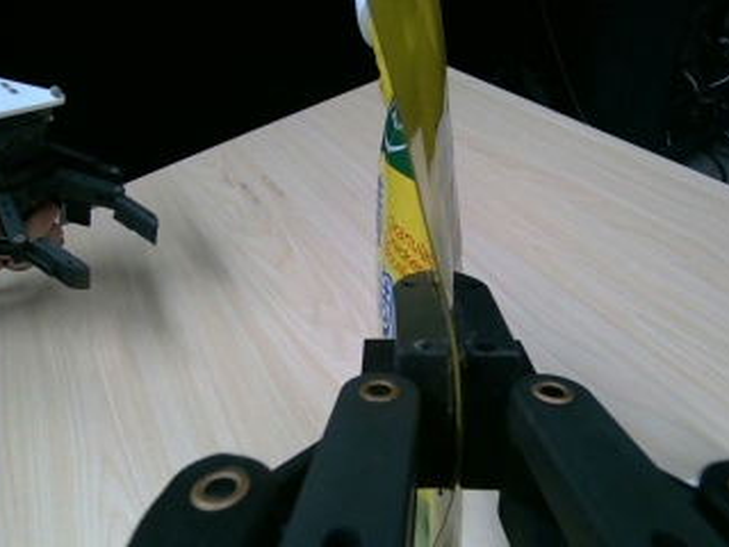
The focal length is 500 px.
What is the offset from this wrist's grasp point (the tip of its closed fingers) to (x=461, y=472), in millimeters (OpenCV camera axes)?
(2, 26, -31)

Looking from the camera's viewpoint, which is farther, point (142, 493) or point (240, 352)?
point (240, 352)

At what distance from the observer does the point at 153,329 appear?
414 millimetres

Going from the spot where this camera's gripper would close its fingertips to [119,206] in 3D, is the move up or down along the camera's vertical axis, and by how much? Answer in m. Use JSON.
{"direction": "up", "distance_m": 0.059}

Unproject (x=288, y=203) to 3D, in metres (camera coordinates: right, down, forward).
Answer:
(-0.077, -0.071, 0.510)

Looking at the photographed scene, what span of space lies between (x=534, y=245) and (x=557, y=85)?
124.6cm

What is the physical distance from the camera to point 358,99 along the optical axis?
2.162 feet

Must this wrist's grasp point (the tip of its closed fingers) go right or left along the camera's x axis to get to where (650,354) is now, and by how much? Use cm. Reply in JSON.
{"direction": "right", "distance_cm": 17.4}

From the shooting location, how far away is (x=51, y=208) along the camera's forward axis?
15.80 inches

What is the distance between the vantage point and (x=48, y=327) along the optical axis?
1.435ft

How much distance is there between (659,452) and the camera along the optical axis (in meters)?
0.271

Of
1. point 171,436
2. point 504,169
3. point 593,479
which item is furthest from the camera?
point 504,169

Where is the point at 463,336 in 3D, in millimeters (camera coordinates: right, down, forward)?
(17, 10, 82)

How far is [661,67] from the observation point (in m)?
1.222

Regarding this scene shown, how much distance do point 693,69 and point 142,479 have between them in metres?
1.598

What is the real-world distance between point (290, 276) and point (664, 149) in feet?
4.599

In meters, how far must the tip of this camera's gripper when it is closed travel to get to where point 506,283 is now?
0.285

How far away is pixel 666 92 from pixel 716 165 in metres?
0.417

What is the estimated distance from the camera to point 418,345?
0.079 metres

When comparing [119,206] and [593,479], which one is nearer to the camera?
[593,479]

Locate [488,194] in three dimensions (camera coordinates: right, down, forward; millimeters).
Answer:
(118, -75, 466)

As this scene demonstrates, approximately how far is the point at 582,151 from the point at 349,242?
254 mm

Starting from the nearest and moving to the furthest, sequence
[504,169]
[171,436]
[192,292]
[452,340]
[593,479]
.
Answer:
[593,479] → [452,340] → [171,436] → [192,292] → [504,169]

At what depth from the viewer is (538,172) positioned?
477mm

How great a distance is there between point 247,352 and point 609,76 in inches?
53.60

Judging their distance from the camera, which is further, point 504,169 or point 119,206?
point 504,169

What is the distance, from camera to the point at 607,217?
41.5cm
